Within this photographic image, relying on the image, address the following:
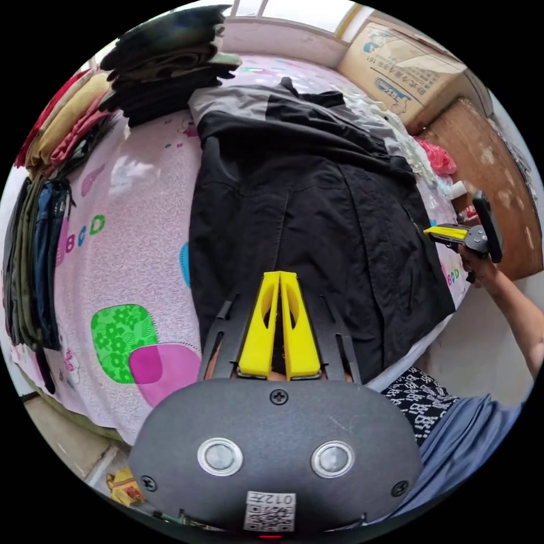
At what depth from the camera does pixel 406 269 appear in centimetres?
26.7

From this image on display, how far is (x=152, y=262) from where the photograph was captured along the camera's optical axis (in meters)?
0.192

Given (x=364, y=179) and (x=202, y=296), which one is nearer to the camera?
(x=202, y=296)

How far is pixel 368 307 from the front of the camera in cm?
24.0

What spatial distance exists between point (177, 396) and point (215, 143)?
289 mm

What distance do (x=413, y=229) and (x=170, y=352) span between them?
54.0 centimetres

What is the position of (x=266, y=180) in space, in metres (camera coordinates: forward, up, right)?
(0.234, 0.156, -0.014)

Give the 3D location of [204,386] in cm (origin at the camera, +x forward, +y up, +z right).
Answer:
(4.8, -4.1, -2.6)

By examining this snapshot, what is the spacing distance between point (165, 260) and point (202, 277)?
0.074 meters

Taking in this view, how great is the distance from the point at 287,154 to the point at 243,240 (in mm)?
186

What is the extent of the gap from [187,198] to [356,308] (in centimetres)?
32.5

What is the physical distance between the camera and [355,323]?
22.4 cm

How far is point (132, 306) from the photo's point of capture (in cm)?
17.5

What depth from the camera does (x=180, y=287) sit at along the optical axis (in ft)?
0.647

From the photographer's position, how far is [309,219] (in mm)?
230

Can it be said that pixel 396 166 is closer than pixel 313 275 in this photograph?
No

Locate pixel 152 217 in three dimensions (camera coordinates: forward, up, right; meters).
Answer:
(0.198, 0.092, -0.193)

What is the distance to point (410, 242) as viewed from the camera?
0.271 metres

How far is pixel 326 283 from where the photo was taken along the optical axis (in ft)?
0.703

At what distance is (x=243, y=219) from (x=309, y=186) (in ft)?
0.416
